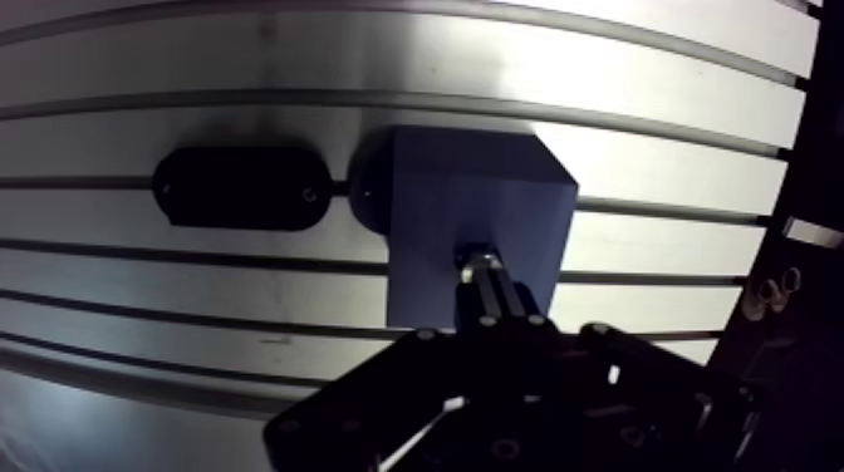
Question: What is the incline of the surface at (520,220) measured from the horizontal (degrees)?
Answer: 5

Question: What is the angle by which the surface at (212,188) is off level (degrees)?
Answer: 10

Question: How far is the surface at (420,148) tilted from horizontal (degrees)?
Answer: 89

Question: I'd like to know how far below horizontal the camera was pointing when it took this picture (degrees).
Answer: 61

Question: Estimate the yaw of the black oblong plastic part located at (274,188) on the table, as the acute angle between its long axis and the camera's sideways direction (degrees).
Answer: 4

